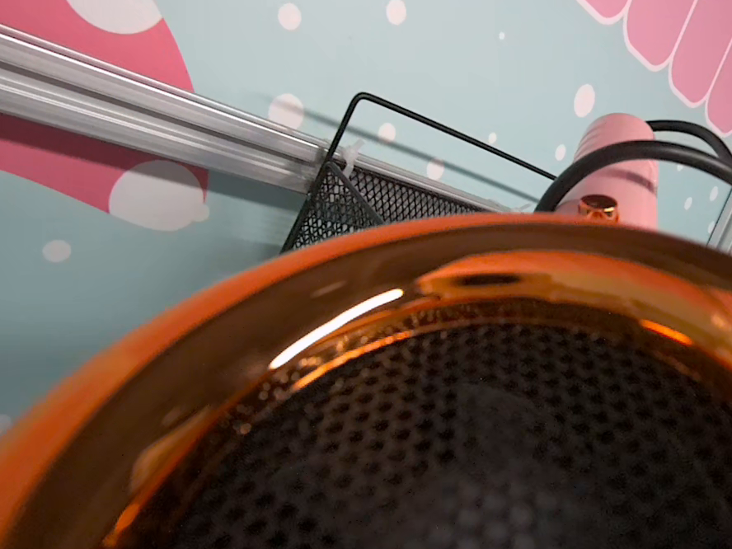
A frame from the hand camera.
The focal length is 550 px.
Between pixel (233, 198) and pixel (241, 139), what's the distance? Measure in mm. Return JSON.
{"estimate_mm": 63}
By how much does the camera's distance to pixel (436, 162) exceed its distance to pixel (47, 175)? Measure in mm. Return JSON.
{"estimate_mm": 119}
nearer the camera? pixel (241, 139) or pixel (700, 99)
Return JSON.
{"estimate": "pixel (241, 139)"}
From this vantage point, how far off is pixel (147, 312)? Measure in mm. Return JSON.
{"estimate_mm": 377}
Camera distance of pixel (343, 192)? Measure in mm. Return JSON.
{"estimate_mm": 347}
Depth reading at pixel (233, 198)? Measure in mm. Return JSON.
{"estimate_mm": 372}
Estimate the real-world distance between pixel (147, 312) and pixel (47, 175). Measure in mm. Return JSON.
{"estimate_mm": 92}
